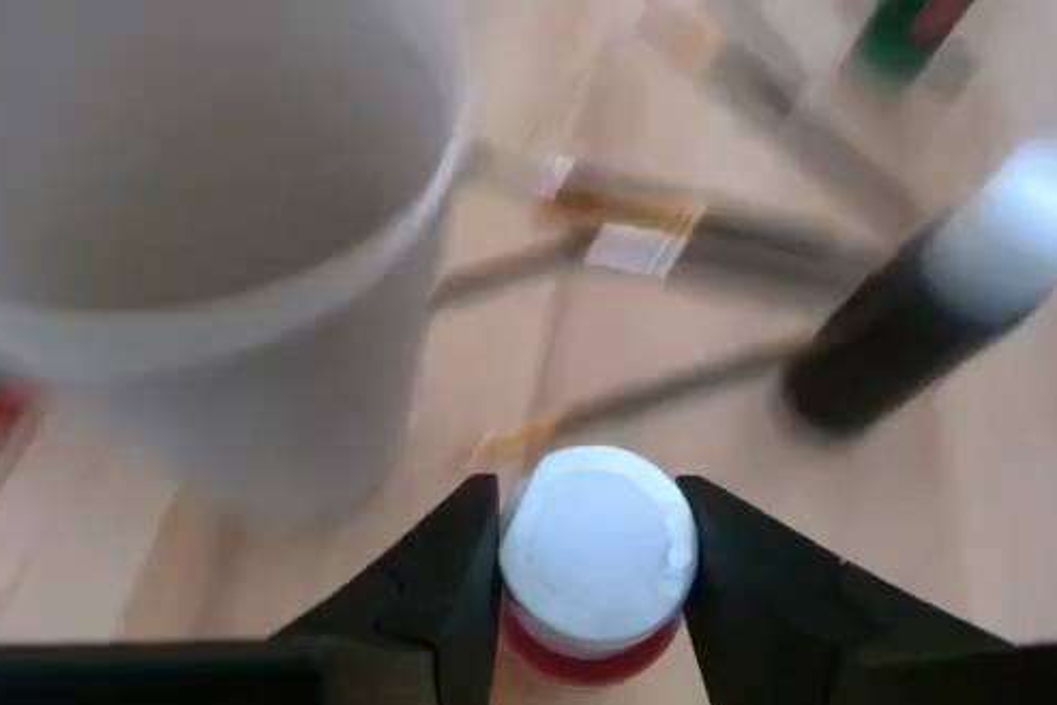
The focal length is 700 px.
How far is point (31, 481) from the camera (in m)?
0.189
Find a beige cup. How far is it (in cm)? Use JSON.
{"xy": [146, 172], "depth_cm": 14.0}
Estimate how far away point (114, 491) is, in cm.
19.1
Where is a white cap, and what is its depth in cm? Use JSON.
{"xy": [599, 538], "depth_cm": 8.9}
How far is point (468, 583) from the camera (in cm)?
7.5
